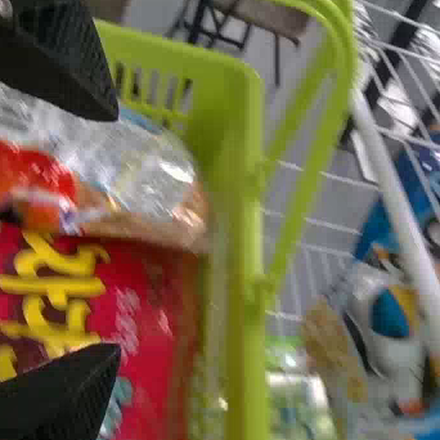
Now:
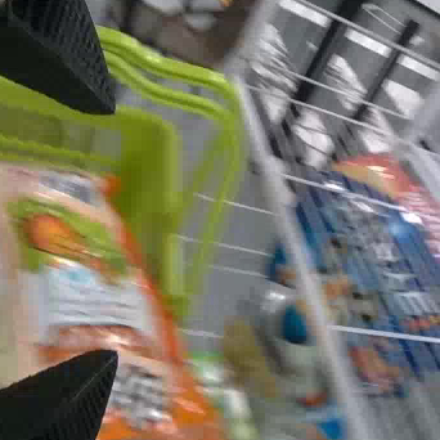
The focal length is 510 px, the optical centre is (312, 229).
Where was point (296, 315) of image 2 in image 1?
[388, 303]
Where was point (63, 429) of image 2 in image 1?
on the gripper
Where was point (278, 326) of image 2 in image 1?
[367, 314]
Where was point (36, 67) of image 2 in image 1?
on the gripper
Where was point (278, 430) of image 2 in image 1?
[366, 437]
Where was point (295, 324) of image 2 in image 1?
[385, 313]
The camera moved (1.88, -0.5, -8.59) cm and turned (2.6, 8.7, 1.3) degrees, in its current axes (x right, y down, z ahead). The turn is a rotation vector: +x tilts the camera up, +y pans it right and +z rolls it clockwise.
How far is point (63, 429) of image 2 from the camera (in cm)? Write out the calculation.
Match in image 1: it moves with the camera, so can't triangulate
Depth by eye ≈ 13.0 cm
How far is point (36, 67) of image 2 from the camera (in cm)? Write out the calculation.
Match in image 1: it moves with the camera, so can't triangulate
Depth by eye ≈ 12.7 cm
